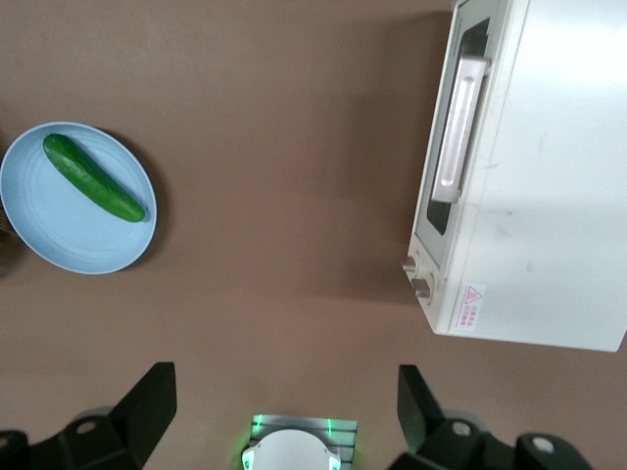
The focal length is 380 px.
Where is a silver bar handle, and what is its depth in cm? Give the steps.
Location: (471, 68)
Opposite edges: (442, 202), (474, 57)
Size in pixels = sqrt((474 - 442)**2 + (202 - 57)**2) = 148 px
Physical size ~ 13.3 cm
Distance from the camera = focal length * physical size / size in pixels = 380 * 13.3 / 148 = 34.1 cm
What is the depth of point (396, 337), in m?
0.65
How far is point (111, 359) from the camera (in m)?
0.66
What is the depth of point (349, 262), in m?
0.60
